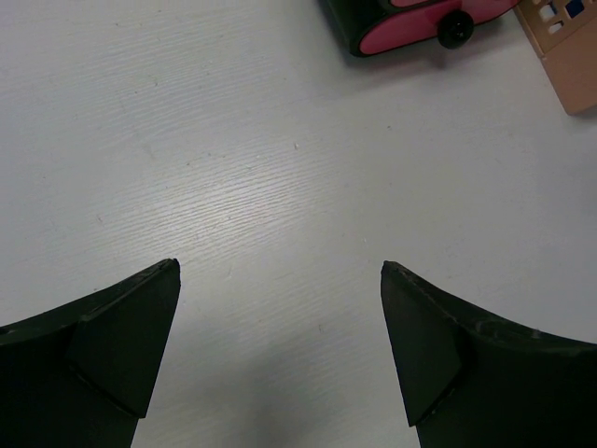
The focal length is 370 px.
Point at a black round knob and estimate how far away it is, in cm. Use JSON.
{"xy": [454, 28], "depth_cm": 31.4}
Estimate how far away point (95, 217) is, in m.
0.274
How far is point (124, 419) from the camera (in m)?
0.103
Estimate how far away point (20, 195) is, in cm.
26.7
